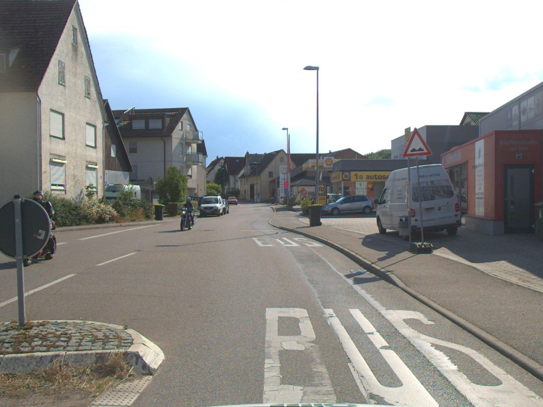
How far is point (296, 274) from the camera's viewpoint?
37.3 feet

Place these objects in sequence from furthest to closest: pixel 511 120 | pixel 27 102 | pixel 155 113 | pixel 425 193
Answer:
1. pixel 155 113
2. pixel 27 102
3. pixel 511 120
4. pixel 425 193

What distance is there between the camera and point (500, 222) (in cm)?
1681

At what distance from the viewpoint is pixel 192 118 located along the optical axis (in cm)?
7343

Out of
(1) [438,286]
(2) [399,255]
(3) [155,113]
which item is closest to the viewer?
(1) [438,286]

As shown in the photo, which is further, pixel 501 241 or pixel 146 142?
pixel 146 142

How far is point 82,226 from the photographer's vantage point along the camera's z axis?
2752 centimetres

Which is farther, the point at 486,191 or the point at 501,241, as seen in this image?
the point at 486,191

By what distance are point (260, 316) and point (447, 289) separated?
149 inches

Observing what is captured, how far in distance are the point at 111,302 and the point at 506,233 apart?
1304cm

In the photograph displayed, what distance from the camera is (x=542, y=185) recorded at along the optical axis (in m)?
17.1

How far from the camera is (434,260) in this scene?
1272cm

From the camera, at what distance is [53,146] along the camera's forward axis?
3016 cm

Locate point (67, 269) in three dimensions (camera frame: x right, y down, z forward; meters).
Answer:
(-4.44, 1.38, 12.07)

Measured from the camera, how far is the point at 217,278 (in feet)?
35.3

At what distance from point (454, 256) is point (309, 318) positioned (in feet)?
24.2

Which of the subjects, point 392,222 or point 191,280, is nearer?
point 191,280

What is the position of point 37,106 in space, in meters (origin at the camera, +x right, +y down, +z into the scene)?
(-12.04, -4.76, 28.46)

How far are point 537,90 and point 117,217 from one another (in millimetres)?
23990

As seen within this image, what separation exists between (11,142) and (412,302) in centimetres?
2534

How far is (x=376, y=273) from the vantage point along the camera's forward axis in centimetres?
1160

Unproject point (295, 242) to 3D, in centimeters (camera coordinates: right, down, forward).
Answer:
(87, 133, 1972)

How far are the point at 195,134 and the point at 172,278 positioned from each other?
6146cm
